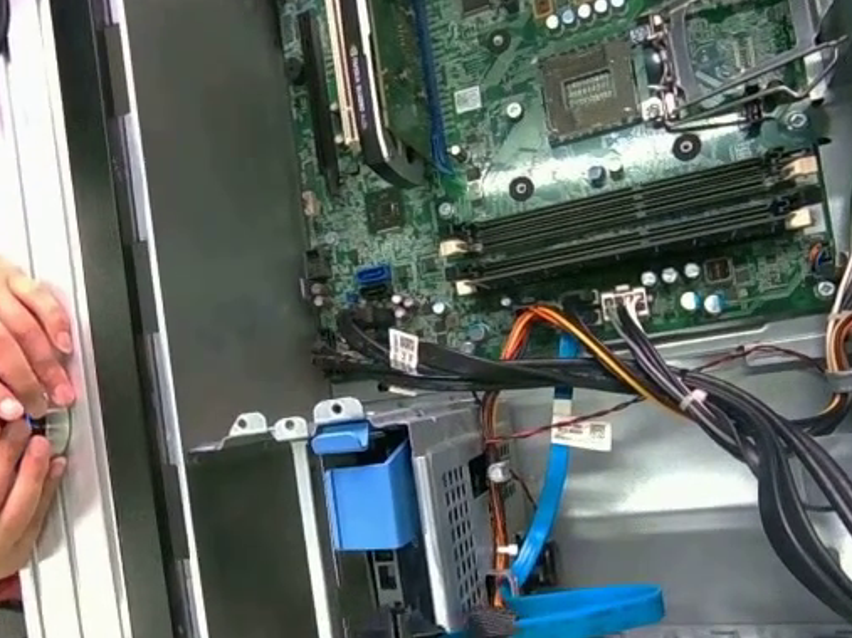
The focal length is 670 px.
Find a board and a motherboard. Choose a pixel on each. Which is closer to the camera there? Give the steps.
Board: at (370, 222), depth ≈ 35.6 cm
Motherboard: at (568, 138), depth ≈ 31.5 cm
Comparison: 31.5 < 35.6
Answer: motherboard
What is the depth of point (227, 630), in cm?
25.6
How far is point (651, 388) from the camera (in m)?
0.254
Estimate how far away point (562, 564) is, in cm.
34.1
